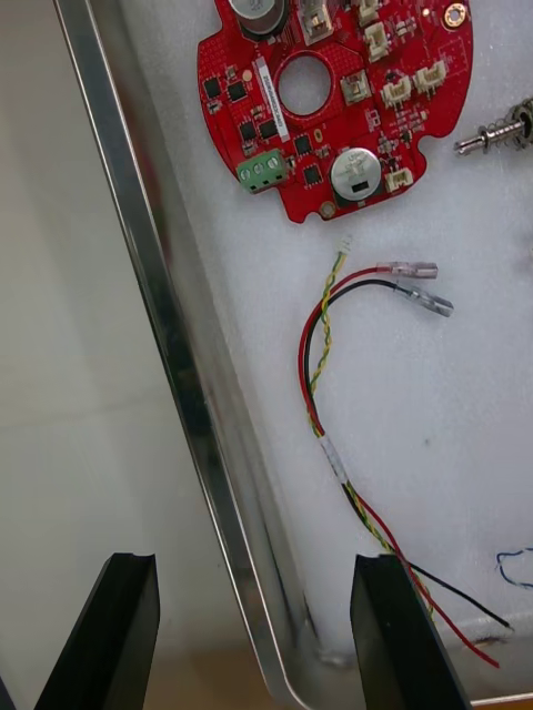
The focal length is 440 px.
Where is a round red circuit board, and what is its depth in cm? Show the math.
Location: (333, 99)
Edges: (202, 111), (461, 111)
Apparent size = 461 − 202 = 259 px
Real size ≈ 8.8 cm
Depth = focal length × real size ÷ apparent size = 440 × 8.8 ÷ 259 = 14.9 cm
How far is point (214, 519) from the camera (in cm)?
16.8
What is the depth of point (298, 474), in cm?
19.2
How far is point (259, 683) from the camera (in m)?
0.23
